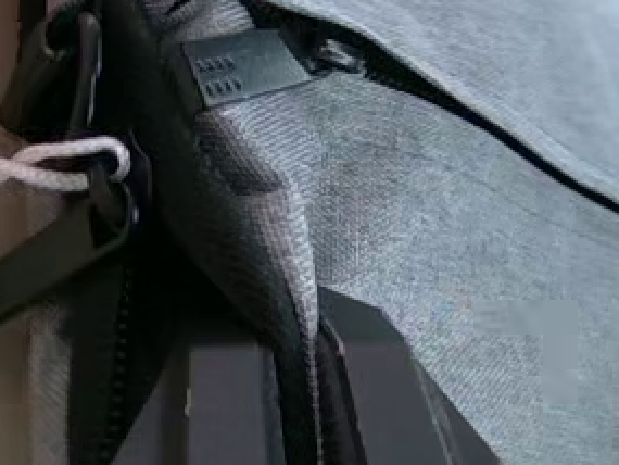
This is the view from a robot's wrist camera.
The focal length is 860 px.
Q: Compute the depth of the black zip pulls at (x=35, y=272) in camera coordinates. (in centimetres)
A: 9.1 centimetres from the camera.
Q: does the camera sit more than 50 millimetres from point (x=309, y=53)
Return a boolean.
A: True
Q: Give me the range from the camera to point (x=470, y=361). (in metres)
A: It's roughly 0.123 metres from the lens.
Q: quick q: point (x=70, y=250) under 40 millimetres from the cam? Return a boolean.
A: False
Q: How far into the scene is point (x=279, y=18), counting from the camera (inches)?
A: 4.5 inches, roughly.
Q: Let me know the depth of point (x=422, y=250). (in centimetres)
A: 12.3 centimetres, roughly.
